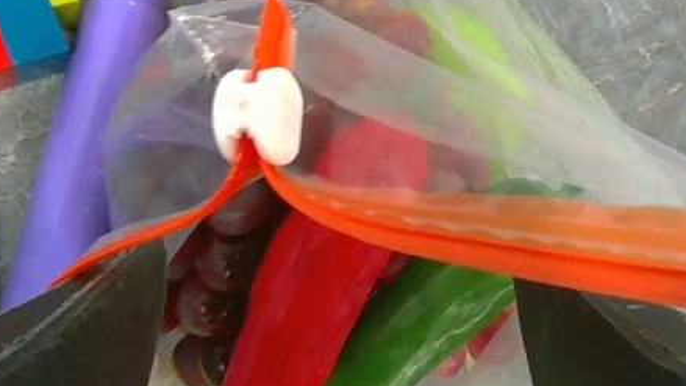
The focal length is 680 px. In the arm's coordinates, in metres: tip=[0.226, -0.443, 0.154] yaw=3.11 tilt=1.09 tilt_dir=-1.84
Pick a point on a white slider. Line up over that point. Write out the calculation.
White slider: at (258, 107)
Going straight down, the gripper lands at: (341, 251)
Gap right in the picture ≈ -0.027 m
Gap up in the picture ≈ 0.024 m
Picture right, in the arm's axes = (cos(yaw), sin(yaw)) = (cos(3.11), sin(3.11)) = (-1.000, 0.032)
Picture up, in the arm's axes = (-sin(yaw), cos(yaw)) = (-0.032, -1.000)
Move = gap right × picture right + gap up × picture up = -0.027 × (-1.000, 0.032) + 0.024 × (-0.032, -1.000) = (0.026, -0.025) m
New position = tip + move = (0.226, -0.443) + (0.026, -0.025) = (0.252, -0.468) m
Length of the move = √(0.026² + (-0.025)²) = 0.036 m
Lined up before moving (within 0.02 m)? 0.036 ≥ 0.02, so no
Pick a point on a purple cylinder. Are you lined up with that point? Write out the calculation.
Purple cylinder: at (125, 17)
Going straight down, the gripper lands at: (341, 251)
Gap right in the picture ≈ -0.038 m
Gap up in the picture ≈ 0.087 m
Picture right, in the arm's axes = (cos(yaw), sin(yaw)) = (cos(3.11), sin(3.11)) = (-1.000, 0.032)
Picture up, in the arm's axes = (-sin(yaw), cos(yaw)) = (-0.032, -1.000)
Move = gap right × picture right + gap up × picture up = -0.038 × (-1.000, 0.032) + 0.087 × (-0.032, -1.000) = (0.035, -0.088) m
New position = tip + move = (0.226, -0.443) + (0.035, -0.088) = (0.261, -0.531) m
Length of the move = √(0.035² + (-0.088)²) = 0.095 m
Lined up (within 0.02 m)? 0.095 ≥ 0.02, so no
